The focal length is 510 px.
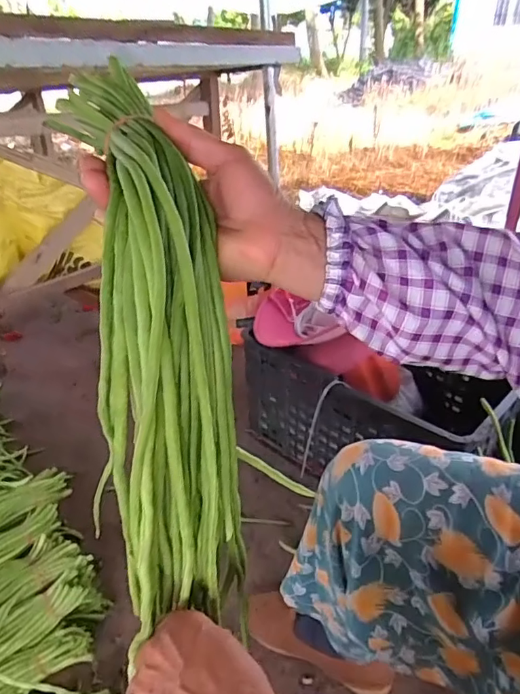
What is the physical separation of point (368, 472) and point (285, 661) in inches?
17.39

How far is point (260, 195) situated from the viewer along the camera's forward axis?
0.324m

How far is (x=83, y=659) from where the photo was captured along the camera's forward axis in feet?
2.353

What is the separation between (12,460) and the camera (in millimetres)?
1044

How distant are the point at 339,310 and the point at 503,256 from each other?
0.359 ft

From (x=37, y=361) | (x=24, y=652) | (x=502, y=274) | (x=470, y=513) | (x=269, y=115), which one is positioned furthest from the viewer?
(x=269, y=115)

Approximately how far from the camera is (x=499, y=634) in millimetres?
406

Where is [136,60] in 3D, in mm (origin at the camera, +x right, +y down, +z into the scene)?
(-301, -696, 1235)

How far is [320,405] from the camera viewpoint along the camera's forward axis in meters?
0.934

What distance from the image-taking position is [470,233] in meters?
0.328

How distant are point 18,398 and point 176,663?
1.137 m

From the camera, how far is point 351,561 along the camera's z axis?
46.9 cm

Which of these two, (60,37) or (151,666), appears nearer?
(151,666)

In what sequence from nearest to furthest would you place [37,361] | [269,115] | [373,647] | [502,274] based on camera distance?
[502,274] < [373,647] < [37,361] < [269,115]

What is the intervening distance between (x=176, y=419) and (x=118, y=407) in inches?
1.39

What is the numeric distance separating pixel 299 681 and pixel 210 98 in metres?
1.754

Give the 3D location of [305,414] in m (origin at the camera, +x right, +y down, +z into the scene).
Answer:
(0.090, 0.135, 1.016)

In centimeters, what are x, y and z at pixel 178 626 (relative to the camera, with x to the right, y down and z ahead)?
(-5.2, 17.9, 32.5)

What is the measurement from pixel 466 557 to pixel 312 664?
16.28 inches

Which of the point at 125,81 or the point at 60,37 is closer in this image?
the point at 125,81

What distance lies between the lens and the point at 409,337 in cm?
32.6

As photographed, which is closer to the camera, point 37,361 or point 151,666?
point 151,666

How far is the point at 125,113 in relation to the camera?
1.084 feet
